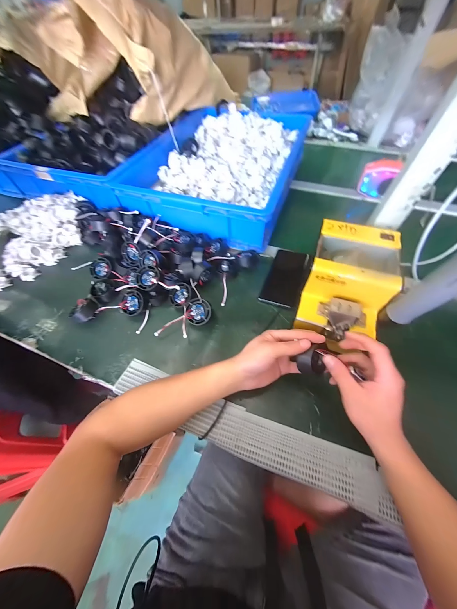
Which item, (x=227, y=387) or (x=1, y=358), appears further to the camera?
(x=1, y=358)

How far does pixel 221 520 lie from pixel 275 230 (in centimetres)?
132.7

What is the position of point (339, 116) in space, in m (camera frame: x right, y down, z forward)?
(0.509, -0.860, 0.965)

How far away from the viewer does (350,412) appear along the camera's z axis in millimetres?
279

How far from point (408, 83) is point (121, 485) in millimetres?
1689

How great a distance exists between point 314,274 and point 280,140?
57.7 centimetres

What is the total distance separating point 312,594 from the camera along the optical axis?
34.5 centimetres

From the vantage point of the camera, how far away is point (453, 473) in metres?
0.361

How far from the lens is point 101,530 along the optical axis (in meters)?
0.230

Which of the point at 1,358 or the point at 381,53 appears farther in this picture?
the point at 381,53

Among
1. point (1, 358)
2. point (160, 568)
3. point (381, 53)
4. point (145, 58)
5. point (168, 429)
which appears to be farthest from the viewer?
point (381, 53)

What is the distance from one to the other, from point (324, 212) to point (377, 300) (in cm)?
106.2

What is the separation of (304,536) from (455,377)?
1.380 feet

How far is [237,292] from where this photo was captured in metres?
0.477

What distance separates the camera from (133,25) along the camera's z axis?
1.738ft

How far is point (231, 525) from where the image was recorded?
0.373m

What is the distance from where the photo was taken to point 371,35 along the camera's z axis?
0.733 metres

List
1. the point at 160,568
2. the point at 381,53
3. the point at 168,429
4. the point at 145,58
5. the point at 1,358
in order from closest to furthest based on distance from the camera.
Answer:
the point at 168,429
the point at 160,568
the point at 1,358
the point at 145,58
the point at 381,53

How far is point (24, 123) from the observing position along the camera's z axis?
0.739 m

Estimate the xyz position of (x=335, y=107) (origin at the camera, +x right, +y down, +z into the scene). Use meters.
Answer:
(0.493, -0.908, 0.973)

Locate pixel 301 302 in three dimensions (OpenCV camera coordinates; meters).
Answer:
(0.127, -0.003, 0.365)

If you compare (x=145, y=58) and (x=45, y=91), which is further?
(x=45, y=91)

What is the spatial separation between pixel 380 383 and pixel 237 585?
379mm
